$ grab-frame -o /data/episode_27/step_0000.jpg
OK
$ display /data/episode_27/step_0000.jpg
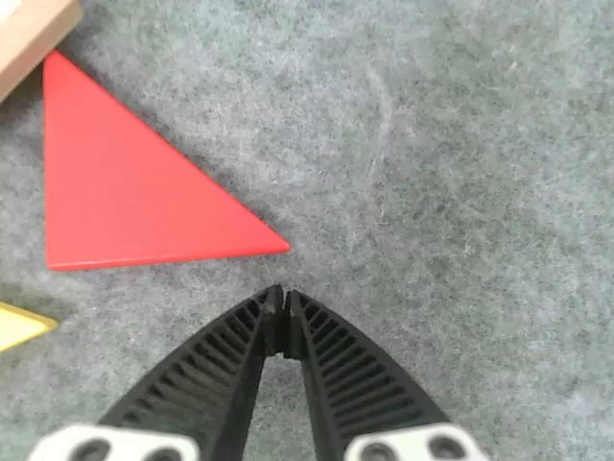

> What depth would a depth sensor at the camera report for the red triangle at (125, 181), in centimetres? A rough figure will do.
12 centimetres.
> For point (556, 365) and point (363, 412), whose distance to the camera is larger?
Point (556, 365).
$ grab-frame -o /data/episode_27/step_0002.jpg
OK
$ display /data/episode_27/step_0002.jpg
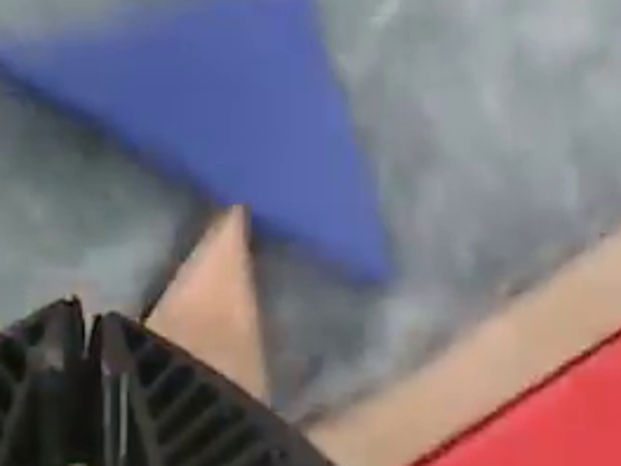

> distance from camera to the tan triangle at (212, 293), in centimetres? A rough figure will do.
14 centimetres.
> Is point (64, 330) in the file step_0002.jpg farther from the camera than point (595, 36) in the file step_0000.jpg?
No.
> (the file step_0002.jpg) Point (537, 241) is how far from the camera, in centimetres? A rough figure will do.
17 centimetres.
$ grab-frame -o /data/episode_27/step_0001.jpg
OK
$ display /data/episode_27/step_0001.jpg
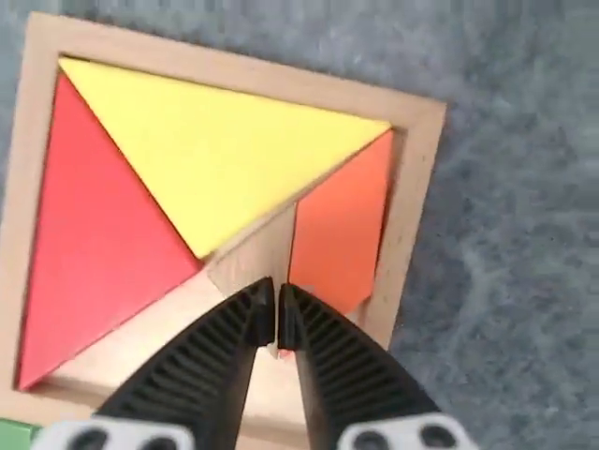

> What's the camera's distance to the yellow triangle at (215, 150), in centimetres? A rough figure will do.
12 centimetres.
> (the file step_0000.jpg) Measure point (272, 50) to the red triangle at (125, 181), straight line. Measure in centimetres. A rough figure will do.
6 centimetres.
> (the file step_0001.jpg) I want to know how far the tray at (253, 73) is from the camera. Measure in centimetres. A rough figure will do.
12 centimetres.
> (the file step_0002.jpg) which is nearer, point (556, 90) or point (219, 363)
Point (219, 363).
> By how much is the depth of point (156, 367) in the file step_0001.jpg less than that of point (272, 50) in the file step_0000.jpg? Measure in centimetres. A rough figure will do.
6 centimetres.
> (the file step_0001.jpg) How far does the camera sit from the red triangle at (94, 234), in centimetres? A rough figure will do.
12 centimetres.
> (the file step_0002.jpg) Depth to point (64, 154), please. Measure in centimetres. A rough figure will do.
15 centimetres.
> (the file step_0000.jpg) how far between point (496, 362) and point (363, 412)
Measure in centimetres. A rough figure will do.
8 centimetres.
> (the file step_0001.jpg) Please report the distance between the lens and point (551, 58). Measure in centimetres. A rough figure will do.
13 centimetres.
